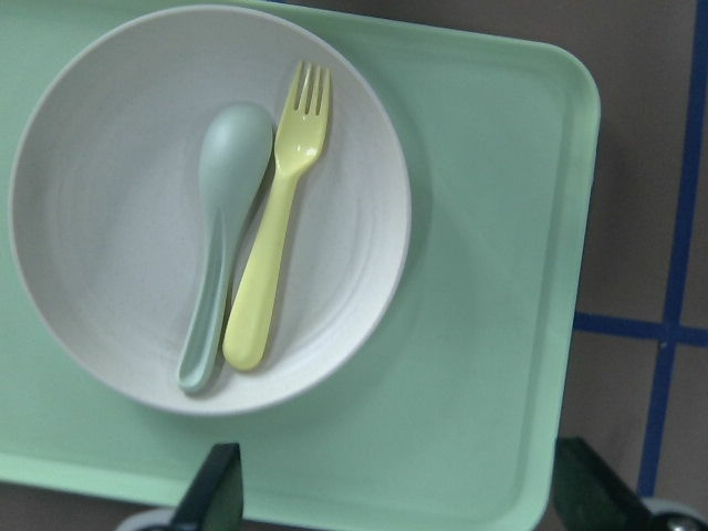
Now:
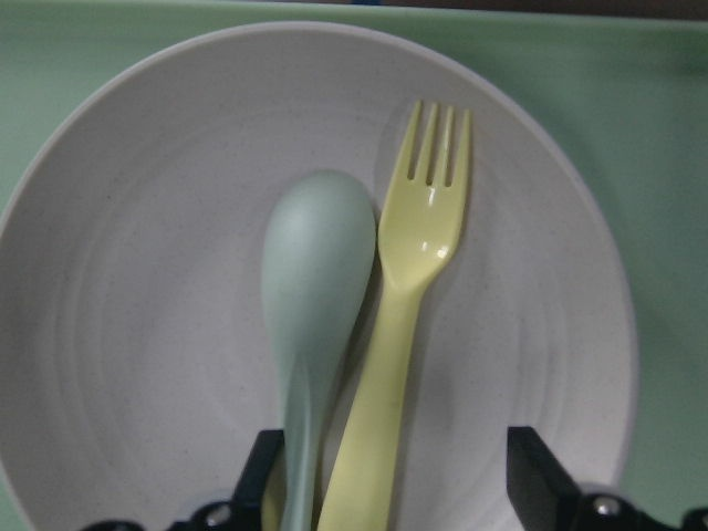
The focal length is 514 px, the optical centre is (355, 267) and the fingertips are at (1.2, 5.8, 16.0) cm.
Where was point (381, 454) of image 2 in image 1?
[268, 278]
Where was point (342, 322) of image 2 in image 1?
[247, 190]
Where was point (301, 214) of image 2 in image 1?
[226, 124]
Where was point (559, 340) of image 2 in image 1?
[377, 212]
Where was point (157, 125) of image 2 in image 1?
[138, 64]
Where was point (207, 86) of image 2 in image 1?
[172, 42]
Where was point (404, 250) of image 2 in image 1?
[288, 151]
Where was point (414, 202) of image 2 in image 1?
[296, 123]
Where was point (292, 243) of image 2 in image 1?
[218, 140]
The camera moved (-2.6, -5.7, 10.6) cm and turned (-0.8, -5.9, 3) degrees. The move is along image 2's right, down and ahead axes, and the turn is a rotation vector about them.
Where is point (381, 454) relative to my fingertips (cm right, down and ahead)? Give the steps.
Match in image 1: (268, 278)
Lens distortion: small
With the camera's turn undone = (268, 278) rotated by (0.8, 5.9, -3) degrees = (322, 274)
Shift in y = 274 - 454 = -180 px
Pixels from centre = 274 - 267 = 7 px
Depth = (focal length * move down - pixels from centre * move ahead) / shift = (514 * (-5.7) - 7 * 10.6) / (-180) = (-2929.8 - 74.2) / (-180) = -3004 / (-180) = 16.7 cm
Right of the camera = (x - centre x) * depth / focal length = (381 - 355) * 16.7 / 514 = 0.8 cm
Down from the camera = (y - centre y) * depth / focal length = (454 - 267) * 16.7 / 514 = 6.1 cm
Offset = (right, down, depth) - fingertips = (0.8, 6.1, 16.7) - (1.2, 5.8, 16.0) = (-0.4, 0.3, 0.7) cm
If I closed now, would that point be between the fingertips? maybe
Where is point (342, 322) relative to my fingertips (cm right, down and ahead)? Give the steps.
Match in image 1: (247, 190)
Lens distortion: small
With the camera's turn undone = (247, 190) rotated by (0.8, 5.9, -3) degrees = (297, 188)
Shift in y = 188 - 322 = -134 px
Pixels from centre = 188 - 267 = -79 px
Depth = (focal length * move down - pixels from centre * move ahead) / shift = (514 * (-5.7) - (-79) * 10.6) / (-134) = (-2929.8 - (-837.4)) / (-134) = -2092.4 / (-134) = 15.6 cm
Right of the camera = (x - centre x) * depth / focal length = (342 - 355) * 15.6 / 514 = -0.4 cm
Down from the camera = (y - centre y) * depth / focal length = (322 - 267) * 15.6 / 514 = 1.7 cm
Offset = (right, down, depth) - fingertips = (-0.4, 1.7, 15.6) - (1.2, 5.8, 16.0) = (-1.6, -4.1, -0.4) cm
If I closed now, would that point be between the fingertips? no
